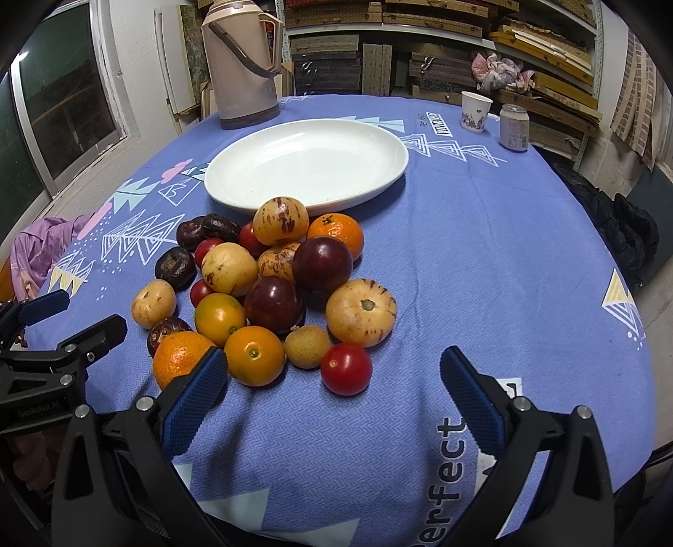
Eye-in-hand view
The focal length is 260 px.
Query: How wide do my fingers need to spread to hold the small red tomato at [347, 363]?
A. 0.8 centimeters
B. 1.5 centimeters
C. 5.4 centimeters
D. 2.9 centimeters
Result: D. 2.9 centimeters
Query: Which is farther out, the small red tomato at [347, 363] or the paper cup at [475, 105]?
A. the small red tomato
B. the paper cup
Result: B. the paper cup
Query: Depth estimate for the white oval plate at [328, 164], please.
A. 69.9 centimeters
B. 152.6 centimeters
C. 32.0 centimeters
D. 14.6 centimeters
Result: C. 32.0 centimeters
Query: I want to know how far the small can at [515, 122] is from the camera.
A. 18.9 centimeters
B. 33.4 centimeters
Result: B. 33.4 centimeters
